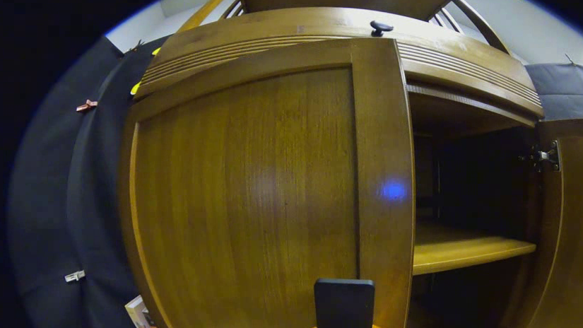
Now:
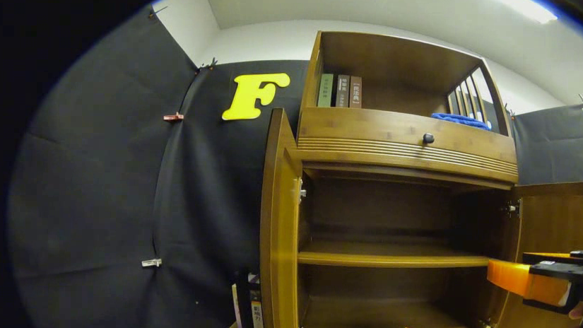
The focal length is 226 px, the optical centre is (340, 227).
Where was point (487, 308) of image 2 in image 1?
[503, 316]
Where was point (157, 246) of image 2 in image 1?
[79, 255]
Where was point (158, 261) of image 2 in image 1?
[81, 274]
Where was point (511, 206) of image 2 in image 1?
[542, 153]
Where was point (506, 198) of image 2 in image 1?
[528, 141]
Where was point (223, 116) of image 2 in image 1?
[134, 90]
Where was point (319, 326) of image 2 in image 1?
out of view
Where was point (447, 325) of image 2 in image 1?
out of view
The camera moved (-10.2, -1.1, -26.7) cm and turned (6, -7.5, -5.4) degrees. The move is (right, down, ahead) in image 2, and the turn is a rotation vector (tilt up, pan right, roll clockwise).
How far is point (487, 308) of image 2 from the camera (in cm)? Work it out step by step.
Same point in image 1: (503, 316)
Lens distortion: too large to triangulate
Depth ≈ 52.5 cm
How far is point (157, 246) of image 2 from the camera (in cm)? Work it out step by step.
Same point in image 1: (79, 255)
Lens distortion: too large to triangulate
Depth ≈ 72.0 cm
